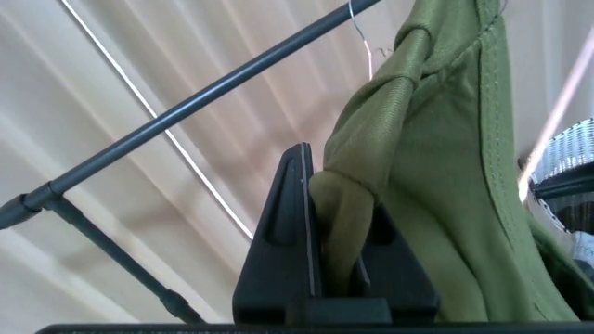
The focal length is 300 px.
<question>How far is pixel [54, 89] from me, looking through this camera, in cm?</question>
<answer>59.4</answer>
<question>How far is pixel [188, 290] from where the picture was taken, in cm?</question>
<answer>87.7</answer>
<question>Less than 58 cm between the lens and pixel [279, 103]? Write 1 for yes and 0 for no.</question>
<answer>0</answer>
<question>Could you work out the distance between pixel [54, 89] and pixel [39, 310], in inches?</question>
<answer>22.6</answer>
